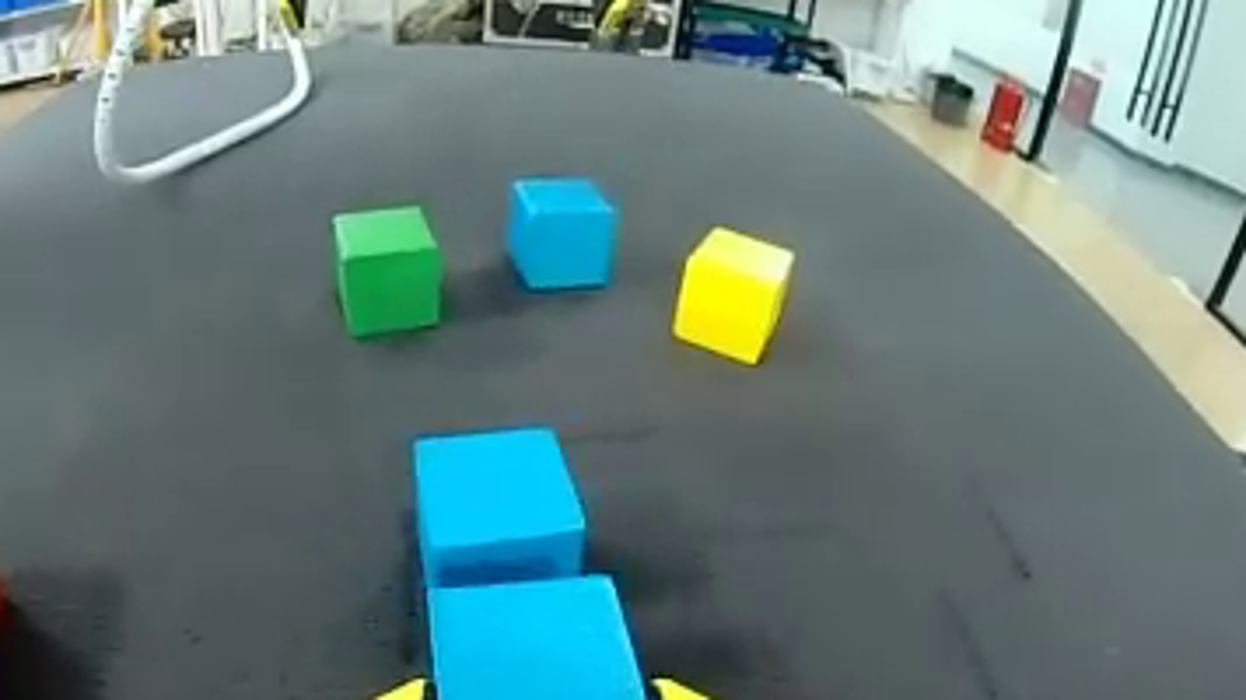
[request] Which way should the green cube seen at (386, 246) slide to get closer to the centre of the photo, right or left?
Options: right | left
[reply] right
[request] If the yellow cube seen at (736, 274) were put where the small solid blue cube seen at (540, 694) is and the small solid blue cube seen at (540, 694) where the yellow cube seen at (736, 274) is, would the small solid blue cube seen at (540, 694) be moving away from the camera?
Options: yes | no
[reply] yes
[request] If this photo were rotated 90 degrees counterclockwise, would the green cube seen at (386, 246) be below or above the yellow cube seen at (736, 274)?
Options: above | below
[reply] below
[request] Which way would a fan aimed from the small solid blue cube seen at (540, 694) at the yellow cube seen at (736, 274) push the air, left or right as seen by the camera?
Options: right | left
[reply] right
